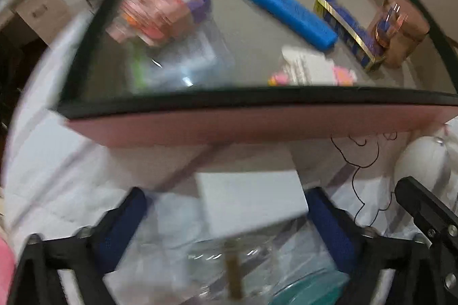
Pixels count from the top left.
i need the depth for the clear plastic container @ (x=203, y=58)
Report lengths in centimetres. 10.3cm from the camera.
